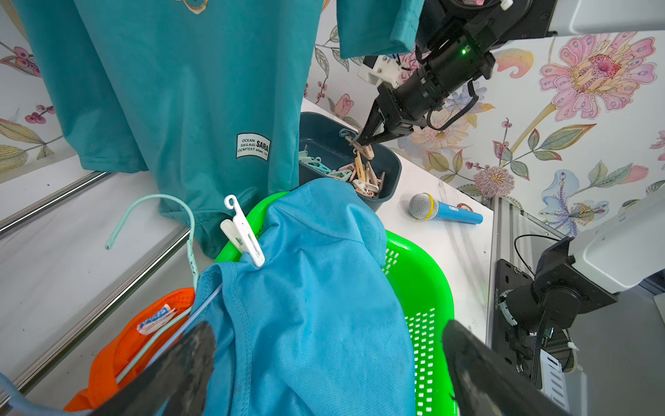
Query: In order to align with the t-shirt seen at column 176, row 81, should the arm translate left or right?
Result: left
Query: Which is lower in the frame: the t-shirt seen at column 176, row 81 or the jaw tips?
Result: the jaw tips
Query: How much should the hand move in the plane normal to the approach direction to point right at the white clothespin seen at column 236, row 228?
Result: left by 9.2 centimetres and down by 3.8 centimetres
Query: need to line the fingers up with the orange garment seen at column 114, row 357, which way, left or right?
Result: left
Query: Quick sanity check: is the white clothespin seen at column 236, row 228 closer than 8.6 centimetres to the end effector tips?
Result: no
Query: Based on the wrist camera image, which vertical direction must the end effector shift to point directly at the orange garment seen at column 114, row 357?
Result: down
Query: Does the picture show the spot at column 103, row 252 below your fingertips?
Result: no
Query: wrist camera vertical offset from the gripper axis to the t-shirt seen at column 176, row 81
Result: up by 8.4 centimetres
